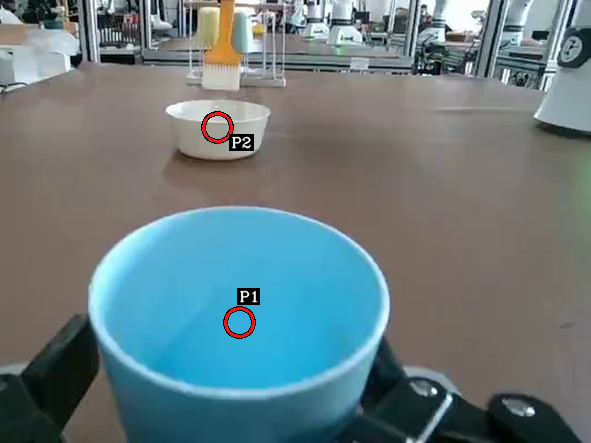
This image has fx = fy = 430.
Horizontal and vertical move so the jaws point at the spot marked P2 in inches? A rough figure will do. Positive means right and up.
[-1, +3]
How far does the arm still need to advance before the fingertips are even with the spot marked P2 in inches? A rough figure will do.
12
